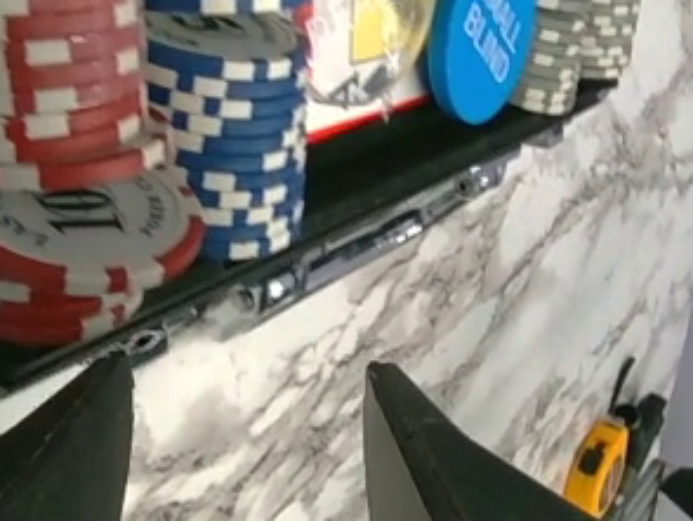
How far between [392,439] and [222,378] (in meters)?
0.15

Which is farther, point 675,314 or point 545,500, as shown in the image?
point 675,314

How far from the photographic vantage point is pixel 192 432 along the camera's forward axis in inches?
9.96

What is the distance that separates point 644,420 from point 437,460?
62.1 cm

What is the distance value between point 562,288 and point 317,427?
220 millimetres

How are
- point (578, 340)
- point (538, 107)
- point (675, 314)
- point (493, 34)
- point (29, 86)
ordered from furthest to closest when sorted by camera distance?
point (675, 314)
point (578, 340)
point (538, 107)
point (493, 34)
point (29, 86)

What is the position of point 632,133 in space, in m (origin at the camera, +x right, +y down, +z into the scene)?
(0.156, -0.070, 0.516)

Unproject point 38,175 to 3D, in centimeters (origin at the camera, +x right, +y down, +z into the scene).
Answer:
(-4.3, -1.2, 12.8)

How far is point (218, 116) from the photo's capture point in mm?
161

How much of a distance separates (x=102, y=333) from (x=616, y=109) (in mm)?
389

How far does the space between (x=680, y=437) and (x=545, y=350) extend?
437mm

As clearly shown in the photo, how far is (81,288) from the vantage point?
0.447ft

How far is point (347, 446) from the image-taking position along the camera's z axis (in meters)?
0.34

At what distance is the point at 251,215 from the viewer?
17.1cm

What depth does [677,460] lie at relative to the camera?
873 mm

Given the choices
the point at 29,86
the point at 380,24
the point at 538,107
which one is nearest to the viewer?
the point at 29,86

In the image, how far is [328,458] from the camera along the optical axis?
1.068ft

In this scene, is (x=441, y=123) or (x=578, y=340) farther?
(x=578, y=340)

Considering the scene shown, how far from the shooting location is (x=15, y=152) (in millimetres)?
126

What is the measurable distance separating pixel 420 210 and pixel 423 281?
52 mm

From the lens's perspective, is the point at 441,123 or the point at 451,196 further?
the point at 451,196

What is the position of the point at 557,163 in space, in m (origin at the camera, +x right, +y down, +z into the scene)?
(0.096, -0.044, 0.431)

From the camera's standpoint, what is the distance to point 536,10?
0.27m
